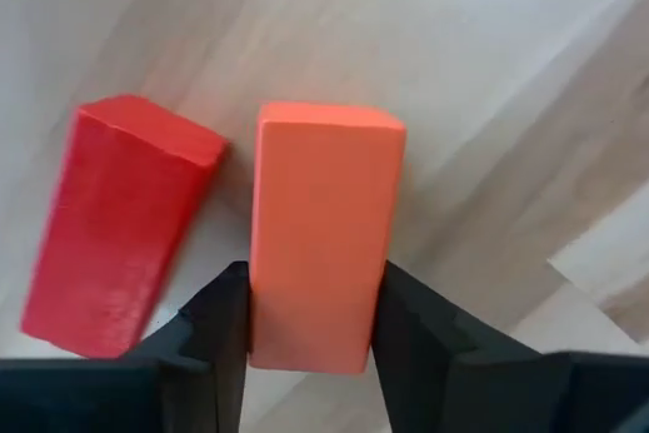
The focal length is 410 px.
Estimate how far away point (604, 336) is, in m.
0.117
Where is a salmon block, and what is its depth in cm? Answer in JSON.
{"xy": [332, 147], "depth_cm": 7.7}
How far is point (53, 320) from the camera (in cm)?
9.2
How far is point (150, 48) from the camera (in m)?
0.095
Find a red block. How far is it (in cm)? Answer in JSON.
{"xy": [141, 157], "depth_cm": 7.8}
